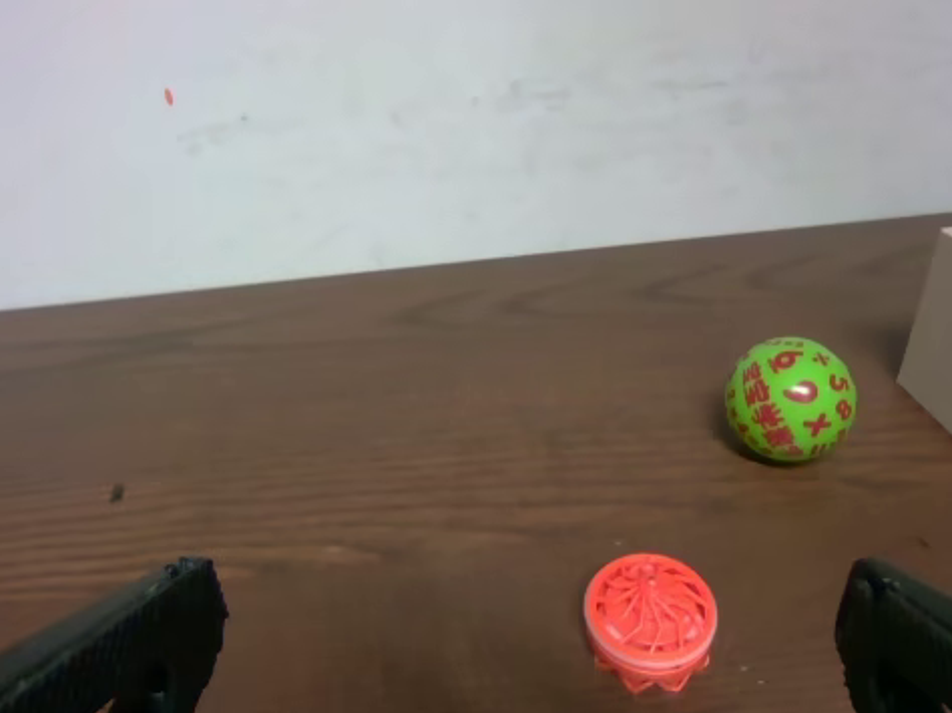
Give me the width of the orange toy, please. (Unit: cm) Round it.

about 5cm

